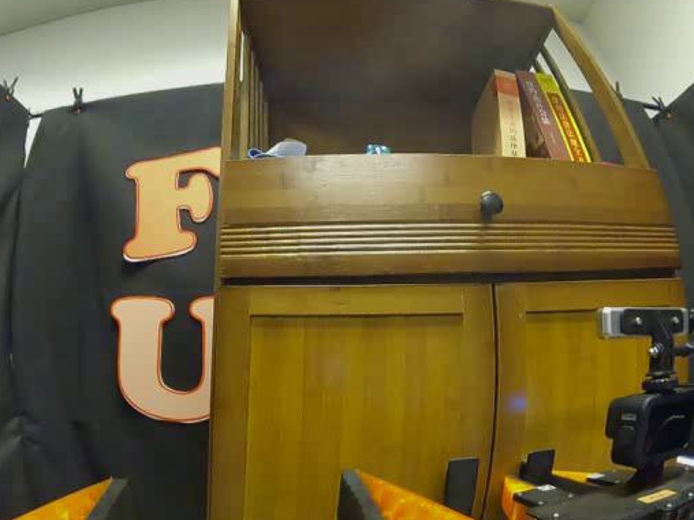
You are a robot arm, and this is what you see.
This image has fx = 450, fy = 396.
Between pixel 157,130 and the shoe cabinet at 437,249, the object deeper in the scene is pixel 157,130.
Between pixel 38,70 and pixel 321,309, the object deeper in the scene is pixel 38,70.
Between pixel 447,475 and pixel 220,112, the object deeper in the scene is pixel 220,112.
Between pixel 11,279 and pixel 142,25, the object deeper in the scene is pixel 142,25.
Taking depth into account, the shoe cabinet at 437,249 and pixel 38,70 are two thousand five hundred fifty-three millimetres apart.
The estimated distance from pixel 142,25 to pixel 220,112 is one thousand four hundred eighty-six millimetres.
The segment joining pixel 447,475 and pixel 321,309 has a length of two hundred twenty-seven millimetres.
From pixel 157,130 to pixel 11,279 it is six hundred fifteen millimetres.
